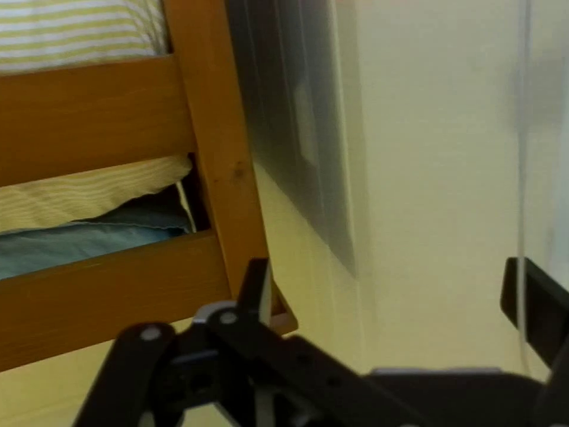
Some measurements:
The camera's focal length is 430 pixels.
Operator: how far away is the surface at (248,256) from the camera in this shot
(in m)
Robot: 0.378 m
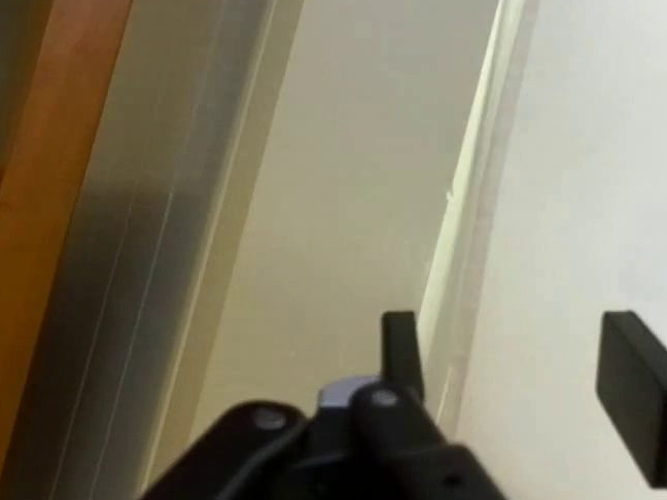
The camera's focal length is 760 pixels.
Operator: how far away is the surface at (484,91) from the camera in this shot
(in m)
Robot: 0.289 m
